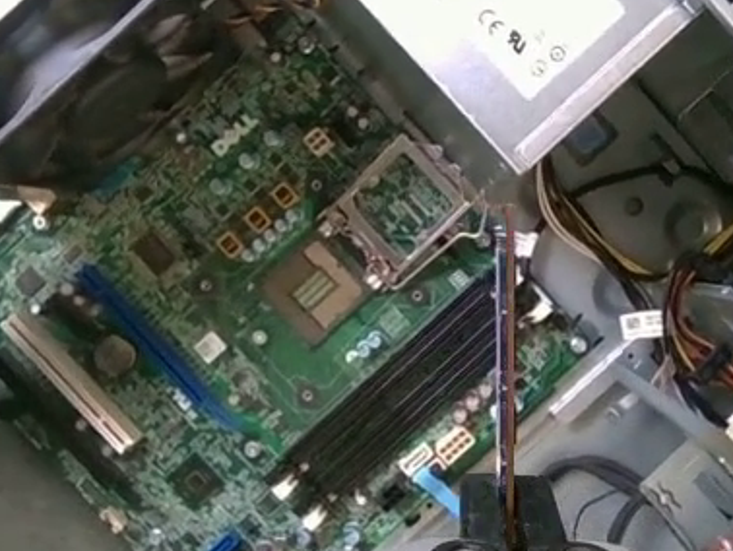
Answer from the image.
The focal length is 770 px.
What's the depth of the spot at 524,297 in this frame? Roughly 370 millimetres.
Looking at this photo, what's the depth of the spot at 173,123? I'd estimate 395 millimetres.
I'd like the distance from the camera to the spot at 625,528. Maybe 368 millimetres.
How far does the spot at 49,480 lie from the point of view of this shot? It's 402 millimetres away.
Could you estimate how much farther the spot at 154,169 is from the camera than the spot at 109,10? Around 141 millimetres, I think.
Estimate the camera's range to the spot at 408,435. Approximately 387 millimetres.
